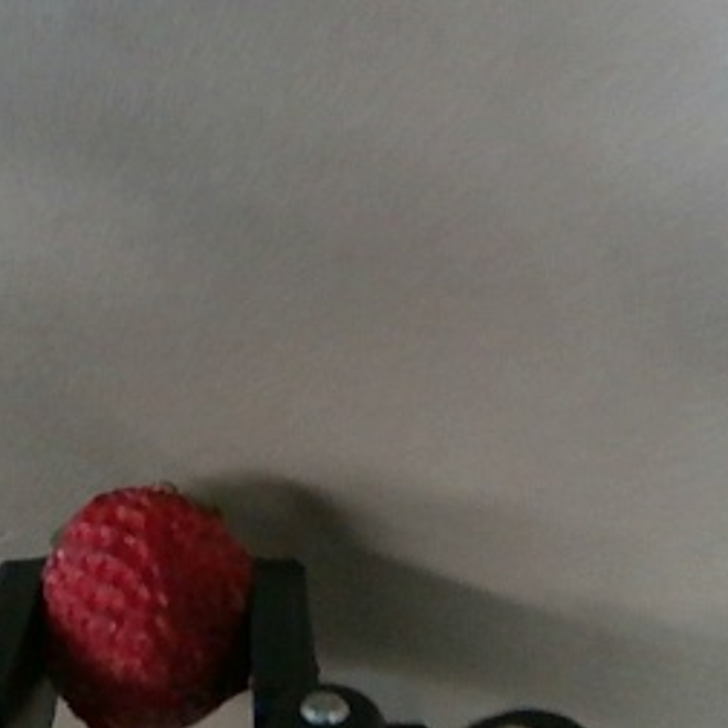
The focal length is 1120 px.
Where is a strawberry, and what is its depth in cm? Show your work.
Pixel: (148, 576)
Edge pixels: (47, 613), (247, 613)
Apparent span = 247 - 47 = 200 px
Real span ≈ 2.6 cm
Depth = focal length · real span / apparent span = 1120 · 2.6 / 200 = 14.6 cm
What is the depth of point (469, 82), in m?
0.146
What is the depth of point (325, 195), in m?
0.154
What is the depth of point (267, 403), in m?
0.161
